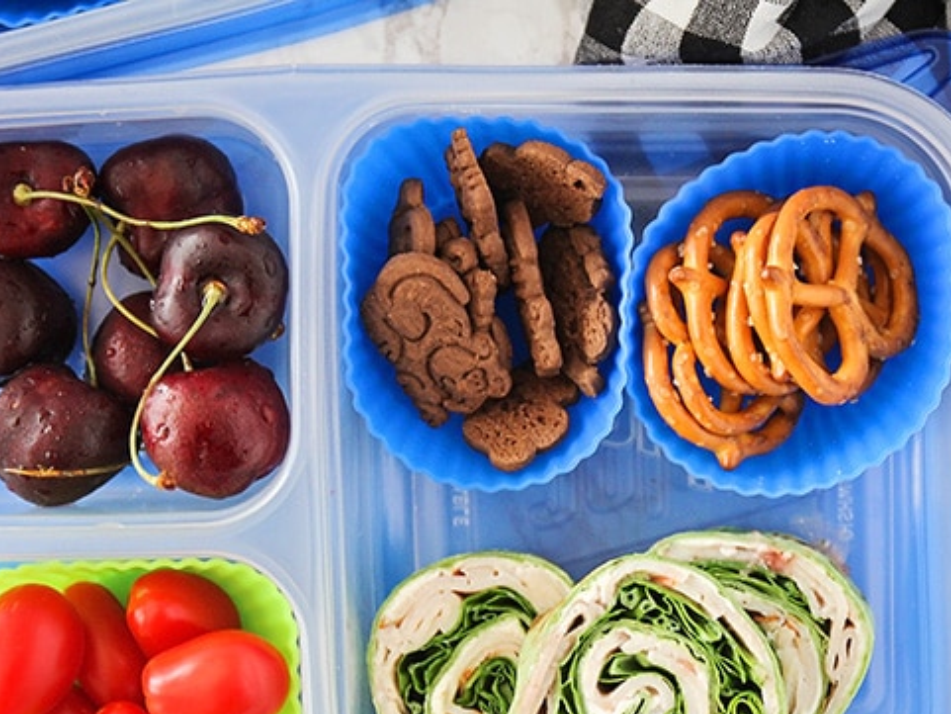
<question>Find the true width of the blue silicone baking cup at <370, 256>. Reply in plain English.</question>
<answer>To grasp the blue silicone baking cup at <370, 256>, the gripper must open about 7.3 centimetres.</answer>
<question>the depth at the chocolate animal cookie at <530, 289>? Reply in plain English.</question>
<answer>The chocolate animal cookie at <530, 289> sits 40.2 centimetres from the camera.</answer>
<question>How much does the chocolate animal cookie at <530, 289> measure along its longest side? Reply in plain English.</question>
<answer>The object referred to as the chocolate animal cookie at <530, 289> is roughly 3.4 centimetres long.</answer>
